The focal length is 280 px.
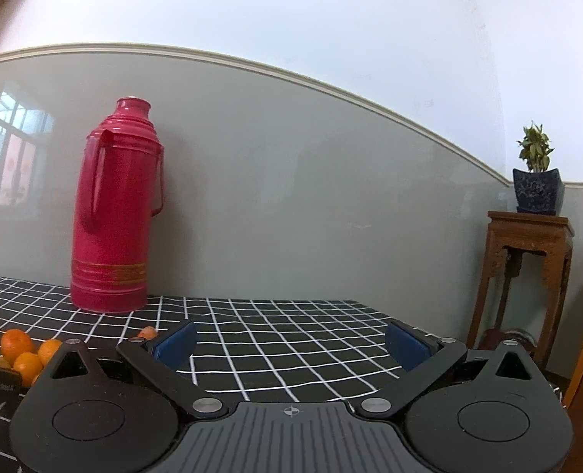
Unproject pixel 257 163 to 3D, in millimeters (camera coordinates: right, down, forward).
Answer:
(-74, -161, 612)

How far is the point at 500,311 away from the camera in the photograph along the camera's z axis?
967 millimetres

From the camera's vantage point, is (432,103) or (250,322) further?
(432,103)

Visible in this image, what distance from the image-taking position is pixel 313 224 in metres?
0.67

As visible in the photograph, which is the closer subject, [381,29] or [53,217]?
[53,217]

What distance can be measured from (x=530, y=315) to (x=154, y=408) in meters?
1.38

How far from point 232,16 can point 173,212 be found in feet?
1.75

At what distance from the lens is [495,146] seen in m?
1.04

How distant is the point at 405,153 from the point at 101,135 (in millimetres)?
766

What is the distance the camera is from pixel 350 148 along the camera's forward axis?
70.6cm

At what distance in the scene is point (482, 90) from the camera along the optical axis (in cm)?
100.5

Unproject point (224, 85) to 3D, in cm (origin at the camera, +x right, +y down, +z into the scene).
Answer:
(-15.1, -34.4, 57.2)

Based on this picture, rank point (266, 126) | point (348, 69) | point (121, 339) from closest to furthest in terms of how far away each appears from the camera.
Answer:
point (121, 339) < point (266, 126) < point (348, 69)

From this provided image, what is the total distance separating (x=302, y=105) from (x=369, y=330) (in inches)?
20.73

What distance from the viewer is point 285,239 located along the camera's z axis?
646 millimetres

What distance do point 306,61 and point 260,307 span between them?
622 mm

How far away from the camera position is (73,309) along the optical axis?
0.35 meters

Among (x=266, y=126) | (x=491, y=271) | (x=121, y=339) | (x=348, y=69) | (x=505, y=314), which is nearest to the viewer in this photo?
(x=121, y=339)

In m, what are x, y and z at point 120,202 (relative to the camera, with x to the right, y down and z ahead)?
(-0.260, -0.055, 0.380)

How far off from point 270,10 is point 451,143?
739mm

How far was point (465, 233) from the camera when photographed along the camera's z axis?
928 millimetres

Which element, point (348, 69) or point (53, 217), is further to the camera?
point (348, 69)

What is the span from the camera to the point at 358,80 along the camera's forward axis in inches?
28.39
